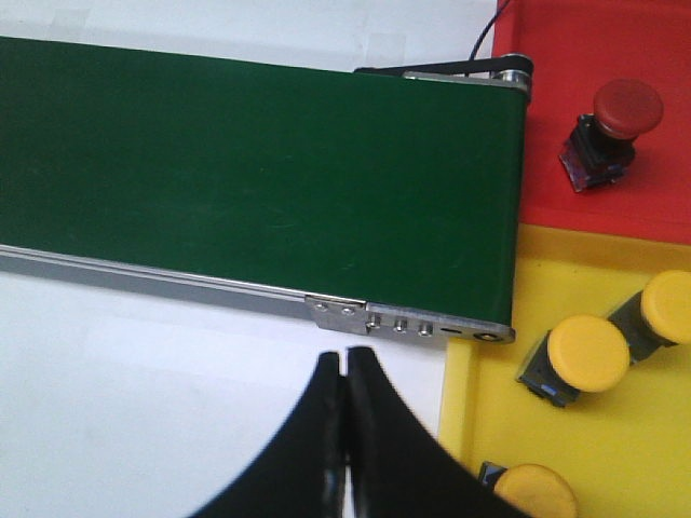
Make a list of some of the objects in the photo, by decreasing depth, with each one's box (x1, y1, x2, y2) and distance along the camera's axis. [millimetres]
- yellow bin: [439, 226, 691, 518]; 313 mm
- red push button: [594, 79, 663, 139]; 313 mm
- yellow push button: [641, 270, 691, 344]; 272 mm
- yellow push button: [547, 315, 629, 393]; 263 mm
- yellow push button: [494, 464, 578, 518]; 244 mm

